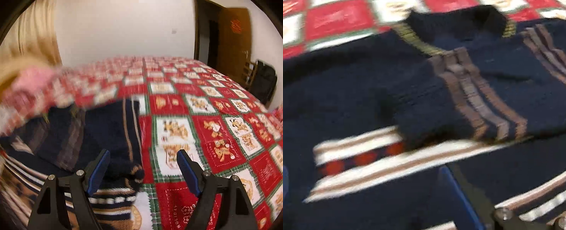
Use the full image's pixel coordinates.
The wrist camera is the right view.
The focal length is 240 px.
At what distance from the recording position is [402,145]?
0.181 metres

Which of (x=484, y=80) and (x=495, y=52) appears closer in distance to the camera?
(x=484, y=80)

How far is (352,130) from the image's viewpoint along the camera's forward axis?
185mm

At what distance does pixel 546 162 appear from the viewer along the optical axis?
18.8cm

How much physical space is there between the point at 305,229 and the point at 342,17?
0.273 metres

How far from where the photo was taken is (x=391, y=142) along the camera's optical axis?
18.1 centimetres

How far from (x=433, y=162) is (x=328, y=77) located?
131 mm

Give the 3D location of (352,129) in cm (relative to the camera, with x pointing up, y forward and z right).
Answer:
(-1.2, 18.5, -5.8)

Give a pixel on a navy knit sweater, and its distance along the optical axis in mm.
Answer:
(353, 96), 206 mm

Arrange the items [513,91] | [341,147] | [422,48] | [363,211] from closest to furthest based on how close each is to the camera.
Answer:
[363,211]
[341,147]
[513,91]
[422,48]

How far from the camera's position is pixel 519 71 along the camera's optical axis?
0.249 meters

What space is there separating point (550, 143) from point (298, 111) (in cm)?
23.7

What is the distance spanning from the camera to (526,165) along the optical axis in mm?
184

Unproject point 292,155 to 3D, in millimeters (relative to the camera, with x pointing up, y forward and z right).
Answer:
(-34, 164, -103)

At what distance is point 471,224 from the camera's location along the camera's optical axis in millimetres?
80

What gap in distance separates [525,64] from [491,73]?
0.197 ft

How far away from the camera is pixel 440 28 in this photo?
0.277 meters

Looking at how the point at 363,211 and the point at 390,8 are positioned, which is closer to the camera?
the point at 363,211
